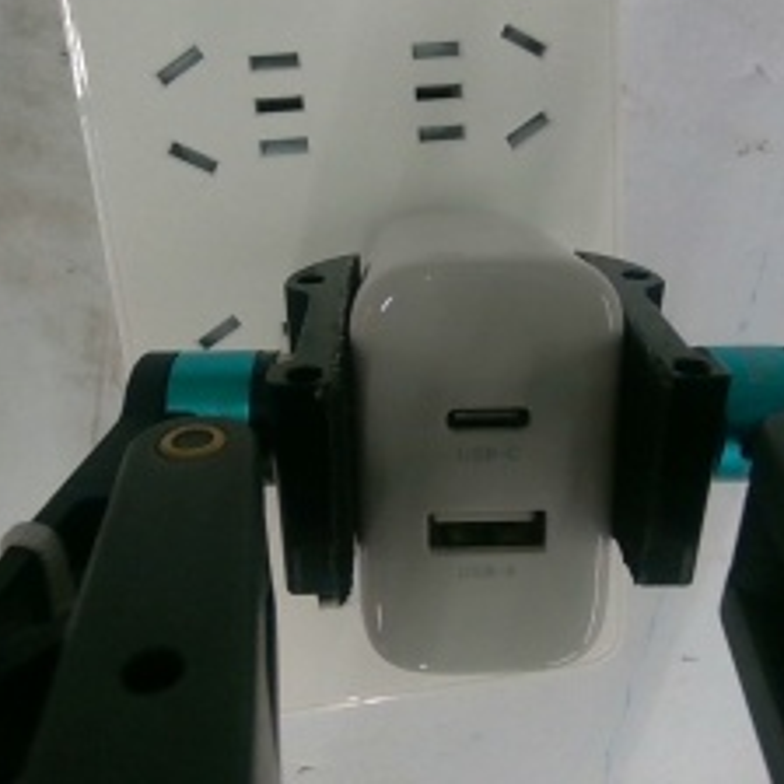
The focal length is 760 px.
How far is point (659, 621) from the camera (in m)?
0.187
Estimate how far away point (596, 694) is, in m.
0.190
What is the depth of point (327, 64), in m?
0.118
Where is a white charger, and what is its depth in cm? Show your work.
Pixel: (484, 320)
Endpoints: (362, 442), (614, 442)
Apparent span = 614 - 362 = 252 px
Physical span: about 3.1 cm
Distance from the camera = focal length * physical span / apparent span = 760 * 3.1 / 252 = 9.3 cm
